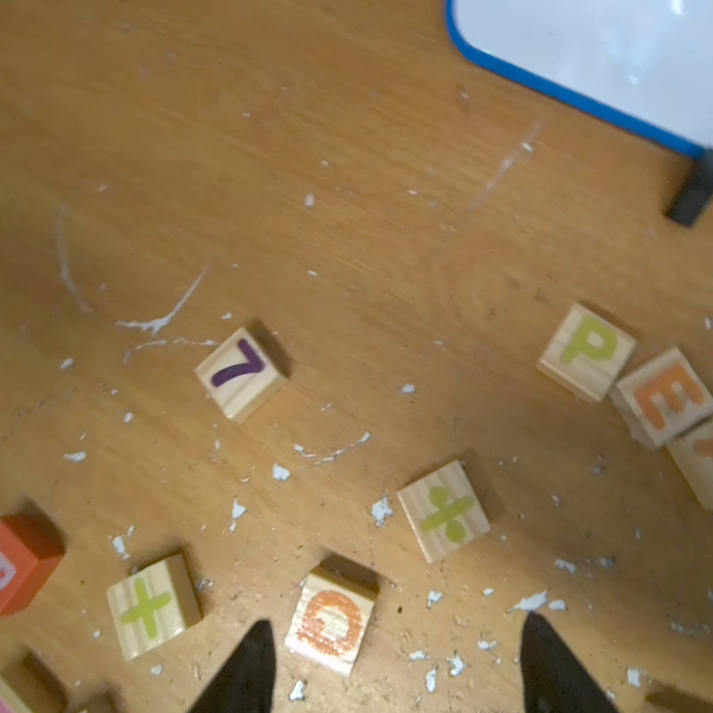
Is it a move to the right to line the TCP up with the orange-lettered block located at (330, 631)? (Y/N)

N

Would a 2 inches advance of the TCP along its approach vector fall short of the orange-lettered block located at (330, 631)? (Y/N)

Y

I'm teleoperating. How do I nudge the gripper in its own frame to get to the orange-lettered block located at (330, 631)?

left: 0.8 inches, down: 3.1 inches, forward: 2.4 inches

